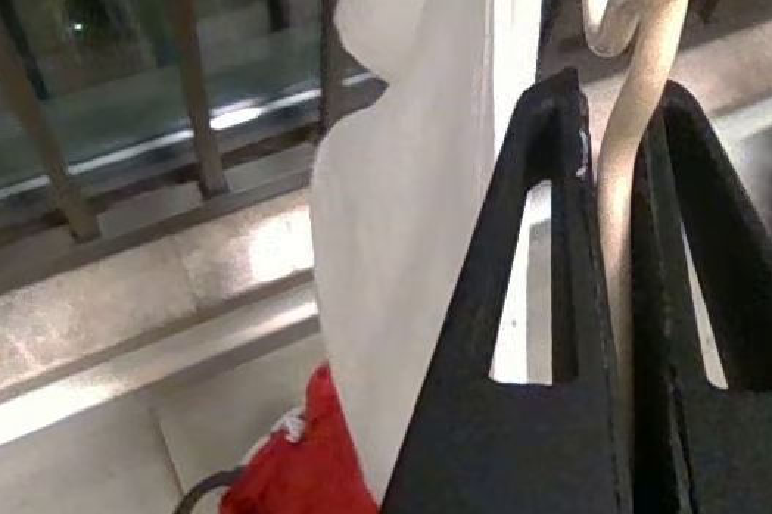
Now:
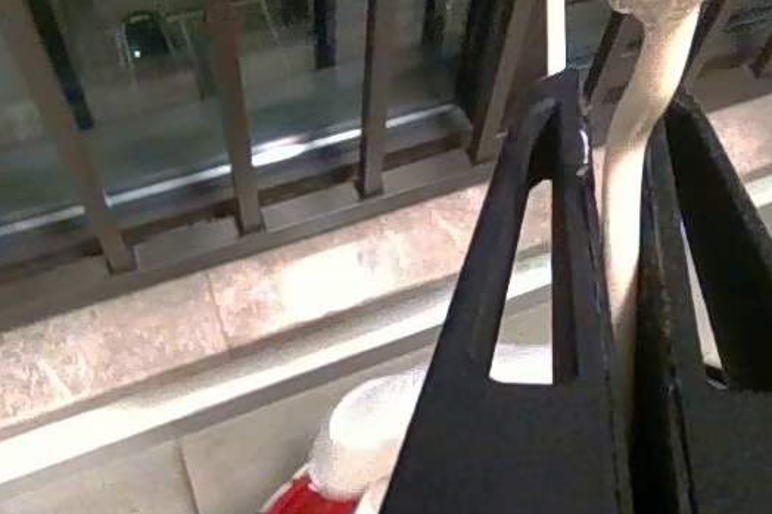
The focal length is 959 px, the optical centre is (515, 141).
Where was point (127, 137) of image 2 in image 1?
[83, 107]
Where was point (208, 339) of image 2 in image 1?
[177, 302]
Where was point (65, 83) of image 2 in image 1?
[22, 53]
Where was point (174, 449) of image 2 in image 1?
[148, 413]
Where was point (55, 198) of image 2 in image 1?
[15, 169]
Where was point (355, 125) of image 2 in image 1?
[313, 85]
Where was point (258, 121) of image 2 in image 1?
[216, 85]
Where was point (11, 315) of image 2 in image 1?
out of view
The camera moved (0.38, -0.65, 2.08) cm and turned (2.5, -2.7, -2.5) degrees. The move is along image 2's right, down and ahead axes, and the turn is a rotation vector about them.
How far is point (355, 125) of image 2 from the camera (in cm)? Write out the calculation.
Match in image 1: (313, 85)
Lens distortion: small
Corrected for the turn = (313, 85) rotated by (-2.5, 2.7, 2.5) degrees = (362, 120)
Shift in x = 362 - 355 = 7 px, too small to triangulate
Depth ~ 101.2 cm
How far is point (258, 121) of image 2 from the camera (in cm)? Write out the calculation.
Match in image 1: (216, 85)
Lens distortion: small
Corrected for the turn = (216, 85) rotated by (-2.5, 2.7, 2.5) degrees = (267, 116)
Shift in x = 267 - 258 = 9 px, too small to triangulate
Depth ~ 93.2 cm
